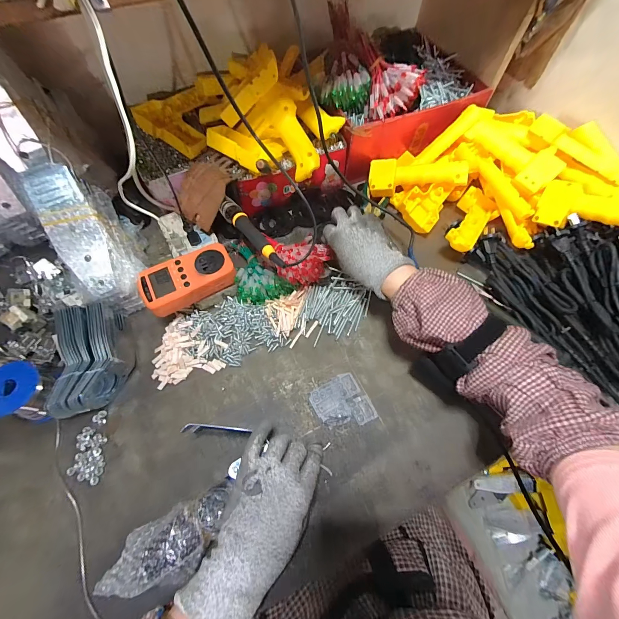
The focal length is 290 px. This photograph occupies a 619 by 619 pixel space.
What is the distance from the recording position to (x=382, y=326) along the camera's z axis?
436 millimetres

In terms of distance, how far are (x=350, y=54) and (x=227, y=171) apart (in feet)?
0.859

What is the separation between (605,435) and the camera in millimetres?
228

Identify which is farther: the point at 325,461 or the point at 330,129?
the point at 330,129

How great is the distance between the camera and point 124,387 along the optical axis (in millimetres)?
397

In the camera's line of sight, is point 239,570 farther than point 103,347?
No

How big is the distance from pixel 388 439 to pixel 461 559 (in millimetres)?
260

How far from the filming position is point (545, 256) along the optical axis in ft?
1.542

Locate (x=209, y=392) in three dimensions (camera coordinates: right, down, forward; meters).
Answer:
(-0.137, 0.114, 0.397)

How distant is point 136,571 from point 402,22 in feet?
3.230

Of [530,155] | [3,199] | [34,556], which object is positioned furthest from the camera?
[530,155]

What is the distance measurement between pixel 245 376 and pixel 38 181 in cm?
35.4

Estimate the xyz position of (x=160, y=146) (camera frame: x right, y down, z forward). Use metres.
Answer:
(-0.263, -0.287, 0.508)

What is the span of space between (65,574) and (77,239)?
0.381m

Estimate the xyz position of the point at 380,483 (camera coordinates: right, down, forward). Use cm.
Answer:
(8.7, 21.2, 35.1)

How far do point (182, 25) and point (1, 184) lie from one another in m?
0.374

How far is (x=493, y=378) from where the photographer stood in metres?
0.291

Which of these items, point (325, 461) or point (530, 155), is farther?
point (530, 155)

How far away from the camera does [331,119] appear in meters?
0.481

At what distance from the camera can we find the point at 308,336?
1.415ft

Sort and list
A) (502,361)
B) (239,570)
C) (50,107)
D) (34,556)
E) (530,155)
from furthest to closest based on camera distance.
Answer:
(530,155), (50,107), (34,556), (502,361), (239,570)

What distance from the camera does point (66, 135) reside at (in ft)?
1.428

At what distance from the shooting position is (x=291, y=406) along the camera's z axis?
389 mm
